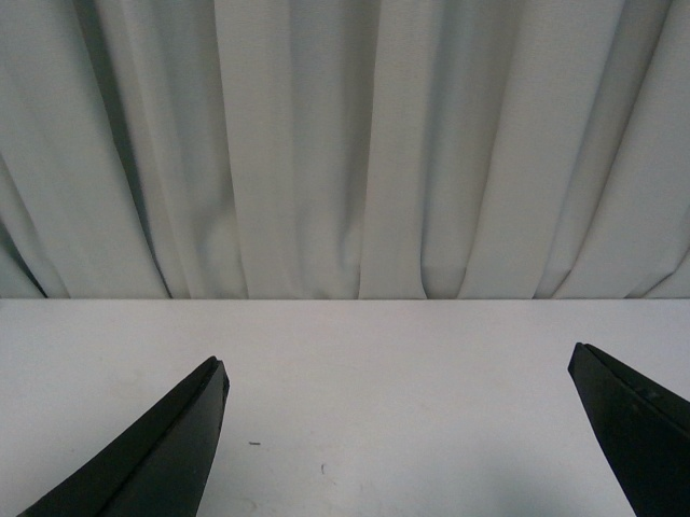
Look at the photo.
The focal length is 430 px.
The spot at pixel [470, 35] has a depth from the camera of 36.2 cm.
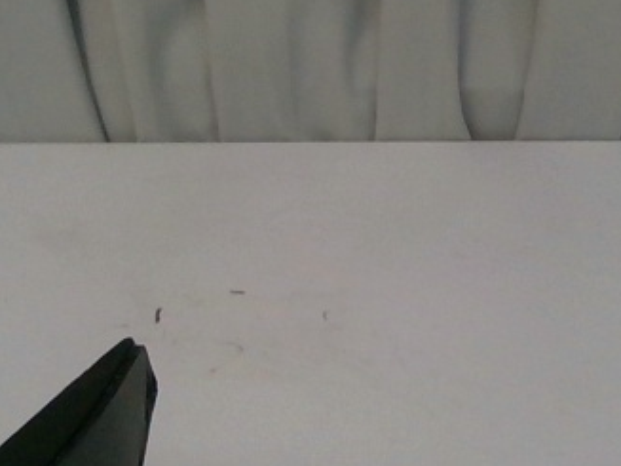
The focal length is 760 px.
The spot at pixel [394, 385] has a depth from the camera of 45.6 cm.
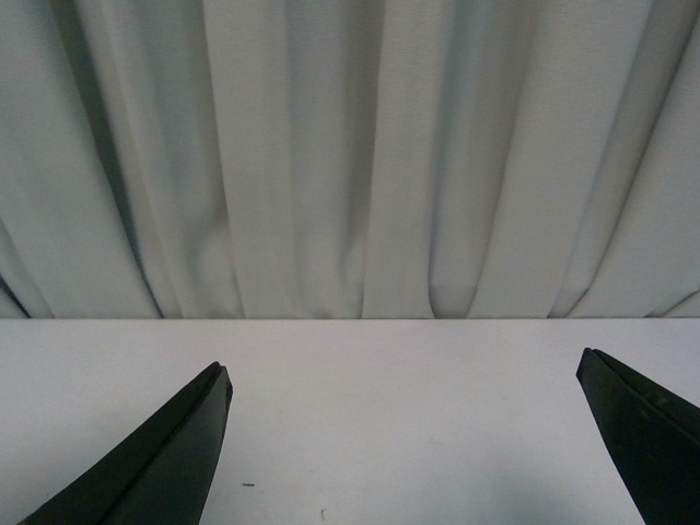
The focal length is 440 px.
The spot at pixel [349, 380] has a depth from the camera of 46.6 cm.
